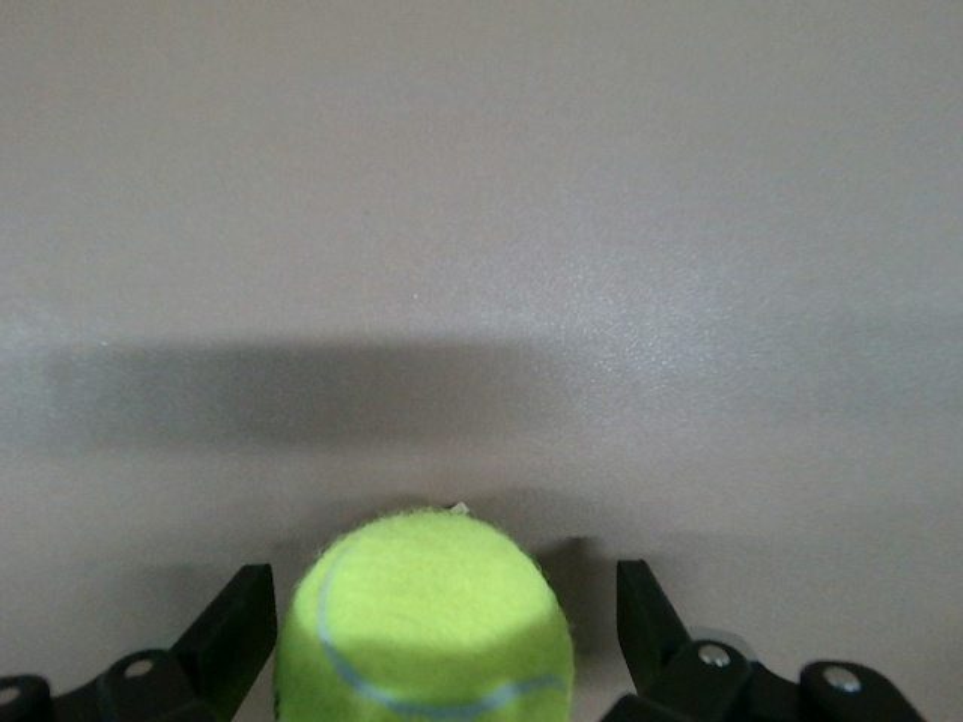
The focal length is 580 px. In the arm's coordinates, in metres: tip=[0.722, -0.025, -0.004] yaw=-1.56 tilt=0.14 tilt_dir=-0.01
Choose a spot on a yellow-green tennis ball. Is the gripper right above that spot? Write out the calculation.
Yellow-green tennis ball: at (423, 617)
Spot straight below the gripper: (446, 575)
Gap right in the picture ≈ -0.002 m
Gap up in the picture ≈ 0.007 m (measured parallel to the ground, though from here the point appears below the landing spot)
Picture right, in the arm's axes = (cos(yaw), sin(yaw)) = (cos(-1.56), sin(-1.56)) = (0.011, -1.000)
Picture up, in the arm's axes = (-sin(yaw), cos(yaw)) = (1.000, 0.011)
Move = gap right × picture right + gap up × picture up = -0.002 × (0.011, -1.000) + 0.007 × (1.000, 0.011) = (0.007, 0.002) m
Goal = tip + move = (0.722, -0.025) + (0.007, 0.002) = (0.729, -0.023) m
Distance to move = √(0.007² + 0.002²) = 0.007 m
Lined up (within 0.02 m)? 0.007 < 0.02, so yes
